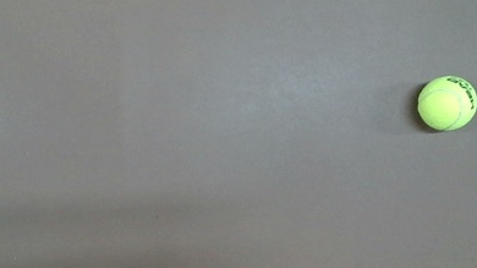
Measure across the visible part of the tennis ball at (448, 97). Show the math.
Actual size: about 6.6 cm
Edges: (448, 76), (448, 130)
Size in pixels = 130 - 76 = 54 px
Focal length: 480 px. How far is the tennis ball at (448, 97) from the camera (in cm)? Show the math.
Depth = focal length * actual size / size in pixels = 480 * 6.6 / 54 = 58.7 cm
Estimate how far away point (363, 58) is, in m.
0.614
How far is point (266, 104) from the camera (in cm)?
62.4
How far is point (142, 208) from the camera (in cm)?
64.2
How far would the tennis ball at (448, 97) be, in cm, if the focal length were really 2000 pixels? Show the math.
Depth = focal length * actual size / size in pixels = 2000 * 6.6 / 54 = 244.4 cm
